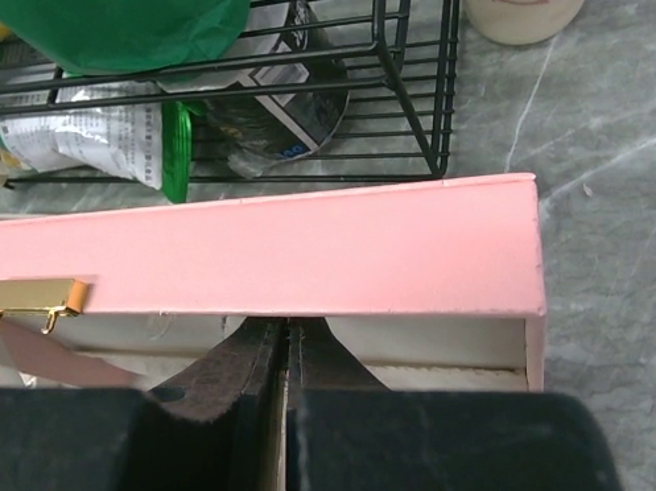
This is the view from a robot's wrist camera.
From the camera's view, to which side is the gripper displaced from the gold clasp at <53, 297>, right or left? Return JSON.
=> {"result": "right"}
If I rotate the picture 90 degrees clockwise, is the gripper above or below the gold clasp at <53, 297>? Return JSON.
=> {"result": "below"}
